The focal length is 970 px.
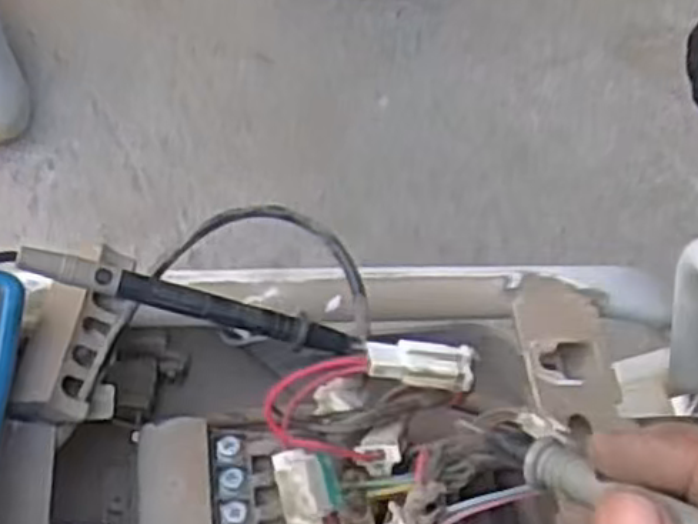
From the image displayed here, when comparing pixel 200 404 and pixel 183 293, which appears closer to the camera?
pixel 183 293

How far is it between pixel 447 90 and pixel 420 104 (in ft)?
0.12

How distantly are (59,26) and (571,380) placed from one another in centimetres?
84.2

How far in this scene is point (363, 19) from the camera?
107.7 centimetres

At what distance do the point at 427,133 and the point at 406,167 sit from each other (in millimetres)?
51

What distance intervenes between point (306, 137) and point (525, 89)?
242 millimetres

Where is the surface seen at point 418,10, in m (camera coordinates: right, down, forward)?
(0.079, -0.284, 1.093)

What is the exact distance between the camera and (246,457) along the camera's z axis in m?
0.37

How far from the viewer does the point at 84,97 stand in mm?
1012

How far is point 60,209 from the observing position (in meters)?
0.94

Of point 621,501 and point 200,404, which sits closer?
point 621,501

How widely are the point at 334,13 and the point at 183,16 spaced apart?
16.8cm

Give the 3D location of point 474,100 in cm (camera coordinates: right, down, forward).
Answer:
(13.3, -17.2, 103.4)

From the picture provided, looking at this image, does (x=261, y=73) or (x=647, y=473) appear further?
(x=261, y=73)

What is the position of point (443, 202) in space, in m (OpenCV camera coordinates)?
(0.094, -0.060, 0.972)

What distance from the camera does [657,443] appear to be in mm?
230

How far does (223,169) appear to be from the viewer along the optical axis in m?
0.97

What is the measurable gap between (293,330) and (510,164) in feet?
2.30

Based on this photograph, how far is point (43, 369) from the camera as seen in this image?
33.8 cm

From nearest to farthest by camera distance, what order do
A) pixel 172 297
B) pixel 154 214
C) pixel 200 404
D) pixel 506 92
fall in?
1. pixel 172 297
2. pixel 200 404
3. pixel 154 214
4. pixel 506 92

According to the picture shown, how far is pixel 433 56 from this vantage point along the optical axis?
1062mm

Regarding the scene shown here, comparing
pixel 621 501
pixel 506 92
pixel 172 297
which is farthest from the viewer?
pixel 506 92

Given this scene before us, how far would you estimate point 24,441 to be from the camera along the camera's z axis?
33.7 centimetres
